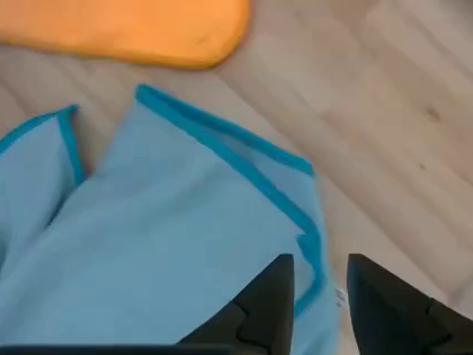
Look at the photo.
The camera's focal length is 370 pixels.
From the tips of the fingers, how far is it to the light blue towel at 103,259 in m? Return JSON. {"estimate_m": 0.145}
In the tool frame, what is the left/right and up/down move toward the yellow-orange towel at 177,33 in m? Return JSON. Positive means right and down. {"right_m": -0.074, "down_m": -0.075}
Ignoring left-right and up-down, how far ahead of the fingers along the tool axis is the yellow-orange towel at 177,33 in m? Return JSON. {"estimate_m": 0.129}
